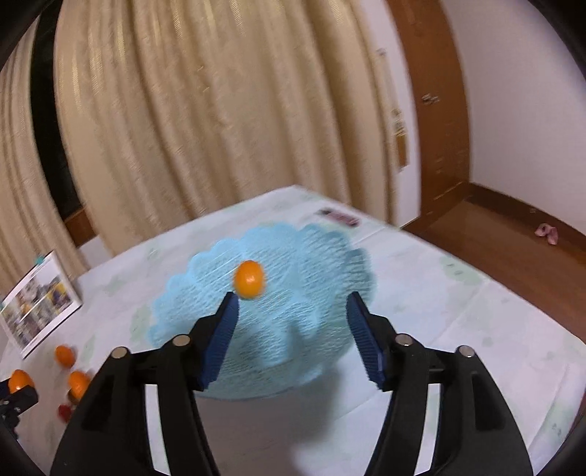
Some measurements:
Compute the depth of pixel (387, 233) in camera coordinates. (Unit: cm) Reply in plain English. Maybe 31.0 cm.
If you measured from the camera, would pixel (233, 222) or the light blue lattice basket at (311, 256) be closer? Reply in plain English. The light blue lattice basket at (311, 256) sits closer.
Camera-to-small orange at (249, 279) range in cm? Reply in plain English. Depth: 23.5 cm.
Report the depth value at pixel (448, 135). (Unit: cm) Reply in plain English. 125.9 cm from the camera.
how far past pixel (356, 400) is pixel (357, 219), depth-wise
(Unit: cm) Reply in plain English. The gap is 23.1 cm.
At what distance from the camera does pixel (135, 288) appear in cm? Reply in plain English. That's 33.3 cm.
